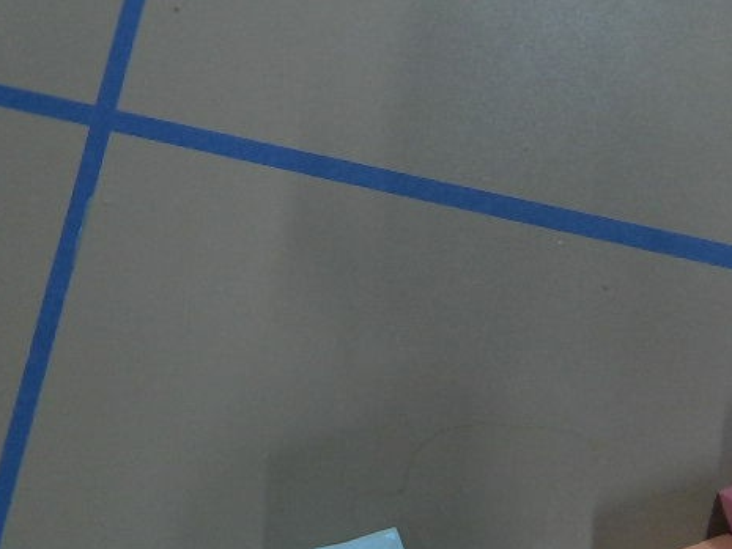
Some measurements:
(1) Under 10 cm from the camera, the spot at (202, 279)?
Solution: No.
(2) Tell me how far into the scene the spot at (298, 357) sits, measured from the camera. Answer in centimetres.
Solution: 32.4 cm.
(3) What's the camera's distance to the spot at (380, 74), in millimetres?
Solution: 331 mm.
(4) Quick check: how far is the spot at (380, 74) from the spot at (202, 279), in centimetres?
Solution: 12.2 cm.
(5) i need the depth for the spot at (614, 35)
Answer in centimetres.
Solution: 32.1 cm.
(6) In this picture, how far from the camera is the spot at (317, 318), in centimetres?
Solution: 32.5 cm.
